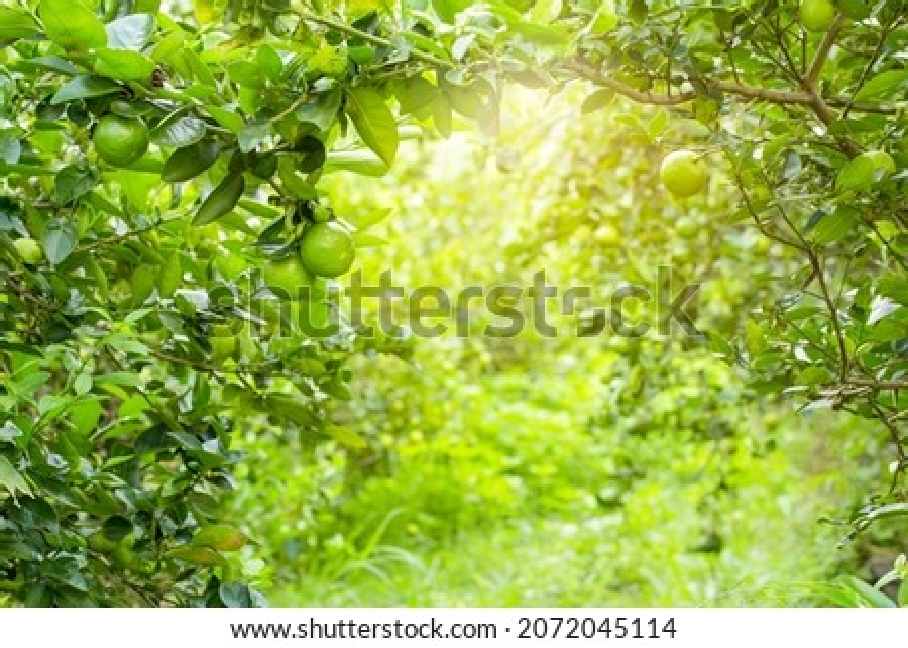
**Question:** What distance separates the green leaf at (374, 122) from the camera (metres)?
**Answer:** 1.822 metres

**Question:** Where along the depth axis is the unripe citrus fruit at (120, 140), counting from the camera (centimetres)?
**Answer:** 179.6 centimetres

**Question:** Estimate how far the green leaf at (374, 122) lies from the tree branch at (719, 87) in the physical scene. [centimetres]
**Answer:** 33.5 centimetres

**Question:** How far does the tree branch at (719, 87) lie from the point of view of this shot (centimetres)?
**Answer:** 191.4 centimetres

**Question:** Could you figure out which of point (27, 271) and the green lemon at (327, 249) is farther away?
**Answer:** point (27, 271)

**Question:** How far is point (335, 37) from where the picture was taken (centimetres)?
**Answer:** 179.0 centimetres

